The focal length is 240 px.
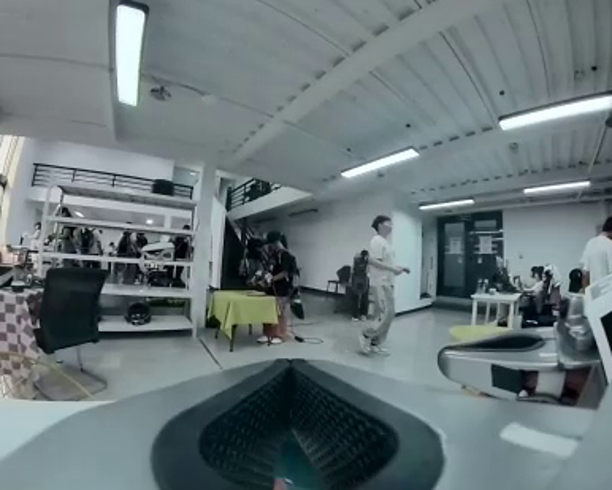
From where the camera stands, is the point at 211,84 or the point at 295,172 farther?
the point at 295,172

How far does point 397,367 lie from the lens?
2.464 m

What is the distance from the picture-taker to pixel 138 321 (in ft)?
8.631

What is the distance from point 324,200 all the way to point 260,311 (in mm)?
3844

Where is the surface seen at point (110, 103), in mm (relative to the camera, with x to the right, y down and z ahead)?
(-2205, -1622, 2003)

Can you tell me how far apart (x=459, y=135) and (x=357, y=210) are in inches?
116.02

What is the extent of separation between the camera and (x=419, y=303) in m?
5.578

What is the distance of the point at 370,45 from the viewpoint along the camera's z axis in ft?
5.408

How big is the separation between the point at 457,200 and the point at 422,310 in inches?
111.50

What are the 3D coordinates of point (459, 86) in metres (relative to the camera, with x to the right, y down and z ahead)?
(1.610, -1.648, 2.012)

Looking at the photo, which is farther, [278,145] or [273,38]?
[278,145]

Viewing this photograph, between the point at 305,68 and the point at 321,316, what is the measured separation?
13.974 feet

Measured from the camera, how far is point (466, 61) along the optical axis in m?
1.656

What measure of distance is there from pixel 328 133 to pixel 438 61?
1748 mm

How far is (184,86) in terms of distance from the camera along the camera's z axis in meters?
2.132

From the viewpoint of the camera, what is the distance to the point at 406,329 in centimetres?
402.3

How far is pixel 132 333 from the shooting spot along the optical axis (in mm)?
2682

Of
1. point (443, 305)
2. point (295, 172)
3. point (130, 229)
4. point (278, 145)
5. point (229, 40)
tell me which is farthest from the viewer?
point (443, 305)

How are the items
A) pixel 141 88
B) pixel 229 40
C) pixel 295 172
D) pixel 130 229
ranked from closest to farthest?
pixel 229 40 → pixel 141 88 → pixel 130 229 → pixel 295 172

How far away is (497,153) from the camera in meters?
3.202

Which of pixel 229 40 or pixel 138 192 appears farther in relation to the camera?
pixel 138 192

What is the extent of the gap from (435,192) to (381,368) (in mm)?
4394

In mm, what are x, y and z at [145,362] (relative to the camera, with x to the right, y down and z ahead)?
(-1638, 1212, 2017)
